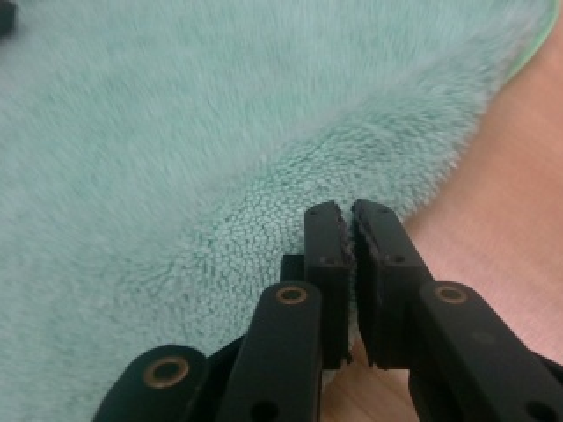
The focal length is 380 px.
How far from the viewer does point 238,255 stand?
0.333 ft

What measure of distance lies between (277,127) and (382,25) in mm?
67

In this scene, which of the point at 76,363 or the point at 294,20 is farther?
the point at 294,20

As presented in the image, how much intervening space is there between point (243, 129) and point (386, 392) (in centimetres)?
9.6

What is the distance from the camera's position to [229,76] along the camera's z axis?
15.7cm

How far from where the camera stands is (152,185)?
131 mm

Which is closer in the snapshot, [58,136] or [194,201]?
[194,201]

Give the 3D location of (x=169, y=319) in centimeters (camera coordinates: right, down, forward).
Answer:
(-2.8, 2.8, 10.1)

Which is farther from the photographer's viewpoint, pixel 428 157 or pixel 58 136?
pixel 58 136

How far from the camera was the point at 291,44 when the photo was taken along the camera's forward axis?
0.519 feet

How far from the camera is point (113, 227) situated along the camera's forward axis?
0.124 m

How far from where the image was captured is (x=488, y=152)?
0.123 meters

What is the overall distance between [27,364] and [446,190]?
12.4cm

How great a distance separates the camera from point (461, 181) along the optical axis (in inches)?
4.63

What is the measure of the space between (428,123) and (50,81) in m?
0.162

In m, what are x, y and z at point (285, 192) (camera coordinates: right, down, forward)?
(0.001, -0.005, 0.108)

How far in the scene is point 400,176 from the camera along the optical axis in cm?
10.4

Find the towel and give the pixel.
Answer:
(159,159)
